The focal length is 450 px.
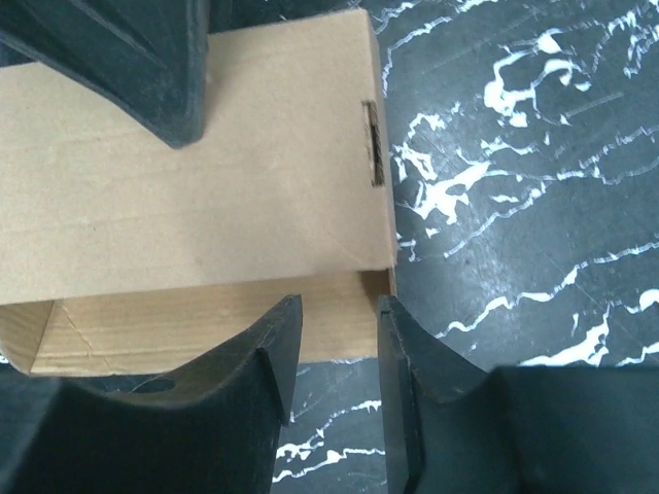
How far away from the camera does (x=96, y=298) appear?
232 millimetres

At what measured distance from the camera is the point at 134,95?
0.481 ft

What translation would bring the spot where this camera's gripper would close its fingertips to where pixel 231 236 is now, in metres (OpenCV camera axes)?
(-0.039, -0.023, 0.022)

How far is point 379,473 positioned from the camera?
9.27 inches

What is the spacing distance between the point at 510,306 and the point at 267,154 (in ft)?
0.441

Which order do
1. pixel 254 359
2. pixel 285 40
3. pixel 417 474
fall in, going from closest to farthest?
pixel 417 474 → pixel 254 359 → pixel 285 40

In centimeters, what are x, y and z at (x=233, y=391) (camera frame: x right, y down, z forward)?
(-1.6, 2.4, 7.6)

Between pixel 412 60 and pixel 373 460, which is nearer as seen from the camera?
pixel 412 60

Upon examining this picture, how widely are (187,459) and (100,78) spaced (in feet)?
0.410

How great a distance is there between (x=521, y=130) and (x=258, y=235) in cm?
12.6

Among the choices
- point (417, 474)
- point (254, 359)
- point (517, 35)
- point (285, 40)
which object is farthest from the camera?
point (517, 35)

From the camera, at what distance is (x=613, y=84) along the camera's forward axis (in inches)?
7.38

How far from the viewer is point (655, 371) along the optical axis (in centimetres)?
3.2

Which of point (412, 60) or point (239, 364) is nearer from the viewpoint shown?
point (239, 364)

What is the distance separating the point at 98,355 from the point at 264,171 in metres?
0.137

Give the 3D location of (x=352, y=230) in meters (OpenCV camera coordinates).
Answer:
(0.009, -0.006, 0.165)

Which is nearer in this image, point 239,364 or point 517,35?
point 239,364

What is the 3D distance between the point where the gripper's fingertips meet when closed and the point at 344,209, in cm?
3.6

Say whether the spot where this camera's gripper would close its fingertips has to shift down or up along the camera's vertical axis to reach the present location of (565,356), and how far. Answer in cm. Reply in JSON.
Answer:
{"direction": "down", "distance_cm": 3.5}

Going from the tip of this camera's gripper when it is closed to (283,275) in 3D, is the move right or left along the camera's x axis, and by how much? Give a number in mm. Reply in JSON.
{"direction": "left", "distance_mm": 20}

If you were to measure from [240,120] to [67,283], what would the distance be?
97 millimetres

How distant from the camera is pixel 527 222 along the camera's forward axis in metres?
0.203

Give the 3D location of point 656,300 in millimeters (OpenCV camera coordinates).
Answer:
(155, 25, 199)

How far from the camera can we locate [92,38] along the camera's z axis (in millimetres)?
130

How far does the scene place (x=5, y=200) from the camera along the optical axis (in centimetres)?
18.2

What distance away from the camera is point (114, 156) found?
0.567ft

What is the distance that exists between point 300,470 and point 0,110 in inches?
8.45
